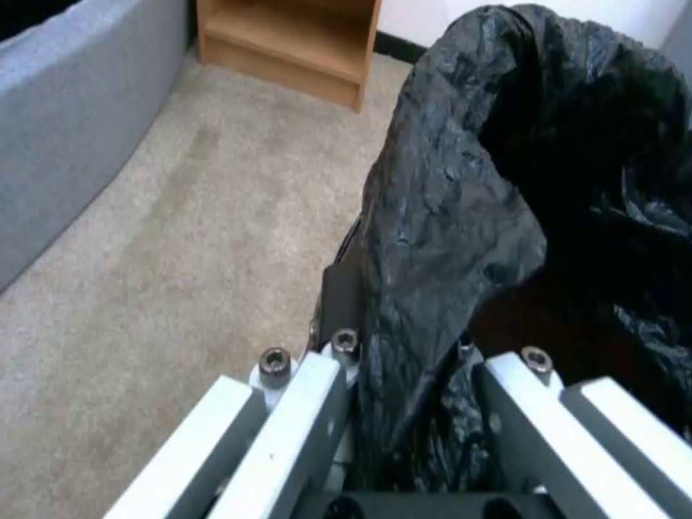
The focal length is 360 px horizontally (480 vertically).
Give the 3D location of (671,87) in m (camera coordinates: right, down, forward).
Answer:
(0.137, -0.054, 0.149)

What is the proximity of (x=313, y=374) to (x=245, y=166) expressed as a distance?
635 millimetres

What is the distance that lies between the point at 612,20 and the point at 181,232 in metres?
1.23

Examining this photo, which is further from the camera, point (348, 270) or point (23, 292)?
point (23, 292)

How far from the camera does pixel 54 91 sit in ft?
1.46

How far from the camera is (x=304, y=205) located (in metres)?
0.66

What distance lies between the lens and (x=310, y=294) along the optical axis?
54.7 cm

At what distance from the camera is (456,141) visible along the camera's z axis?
0.362ft

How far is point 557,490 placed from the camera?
2.62 inches

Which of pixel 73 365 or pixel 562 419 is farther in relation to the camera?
pixel 73 365

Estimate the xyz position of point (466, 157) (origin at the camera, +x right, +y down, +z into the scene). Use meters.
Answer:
(0.037, -0.023, 0.108)

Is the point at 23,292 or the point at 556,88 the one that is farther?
the point at 23,292

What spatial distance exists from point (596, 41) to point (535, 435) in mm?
133

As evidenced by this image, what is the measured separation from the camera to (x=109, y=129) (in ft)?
1.82

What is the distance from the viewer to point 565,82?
0.475 ft

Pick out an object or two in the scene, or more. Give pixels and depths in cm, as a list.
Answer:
- bag (450, 216): 10.2 cm

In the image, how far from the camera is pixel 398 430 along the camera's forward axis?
8.8 cm

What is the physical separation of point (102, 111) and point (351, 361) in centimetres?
59.6
